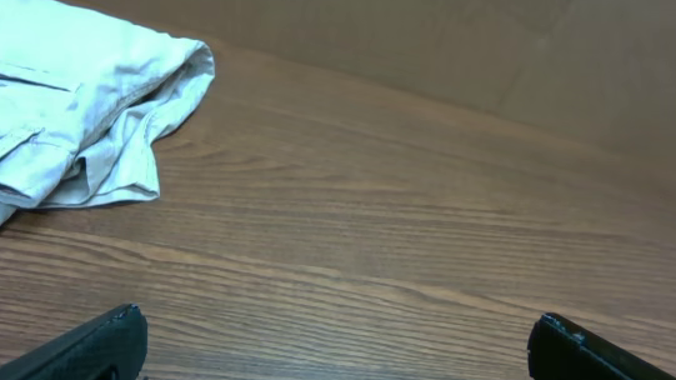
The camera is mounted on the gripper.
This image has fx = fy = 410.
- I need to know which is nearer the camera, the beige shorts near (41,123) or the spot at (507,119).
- The beige shorts near (41,123).
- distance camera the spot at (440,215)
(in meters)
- 0.389 meters.
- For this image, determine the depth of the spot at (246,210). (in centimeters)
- 31.5 centimeters.
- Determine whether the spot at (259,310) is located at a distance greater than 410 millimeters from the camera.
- No.
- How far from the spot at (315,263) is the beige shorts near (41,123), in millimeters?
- 201 millimeters.
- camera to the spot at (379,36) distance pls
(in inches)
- 21.8 inches.
